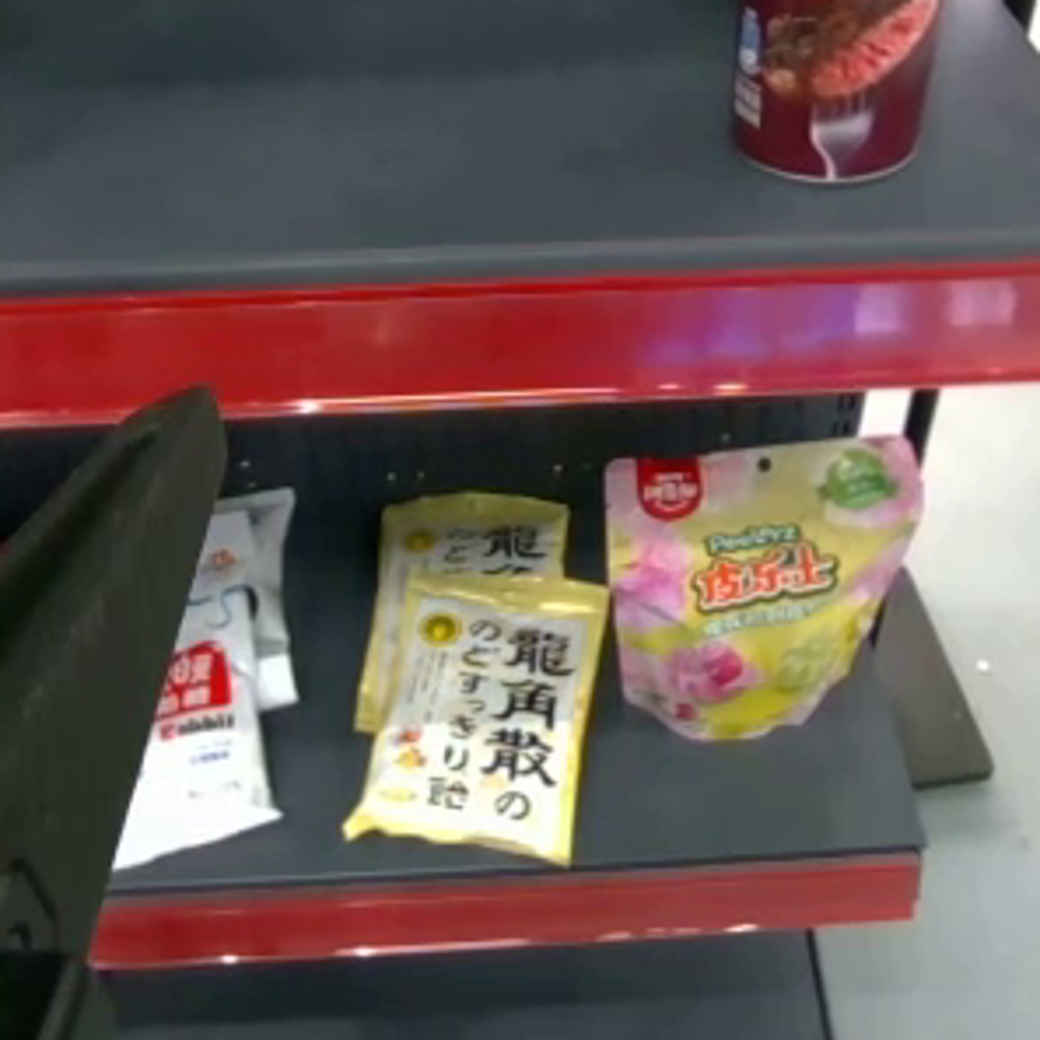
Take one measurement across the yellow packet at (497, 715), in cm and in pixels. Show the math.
True size: about 12.3 cm
Opposite edges: (392, 699), (582, 729)
Apparent size = sqrt((582 - 392)^2 + (729 - 699)^2) = 192 px
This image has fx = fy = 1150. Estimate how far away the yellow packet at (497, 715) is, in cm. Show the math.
Depth = focal length * true size / apparent size = 1150 * 12.3 / 192 = 73.7 cm
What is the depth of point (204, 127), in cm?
43.1
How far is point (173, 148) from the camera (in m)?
0.42
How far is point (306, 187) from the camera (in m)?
0.39
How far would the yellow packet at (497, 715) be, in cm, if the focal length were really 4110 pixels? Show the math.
Depth = focal length * true size / apparent size = 4110 * 12.3 / 192 = 263.3 cm
